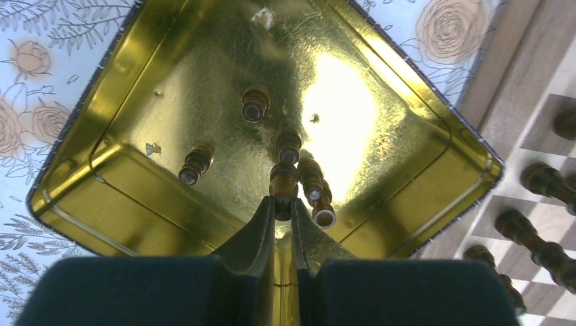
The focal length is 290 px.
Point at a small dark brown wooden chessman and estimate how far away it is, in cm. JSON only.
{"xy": [515, 227], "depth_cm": 17.1}
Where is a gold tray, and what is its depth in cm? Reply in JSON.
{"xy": [409, 164], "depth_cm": 18.7}
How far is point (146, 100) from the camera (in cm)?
16.8
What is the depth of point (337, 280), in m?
0.03
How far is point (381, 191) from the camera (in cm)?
19.6
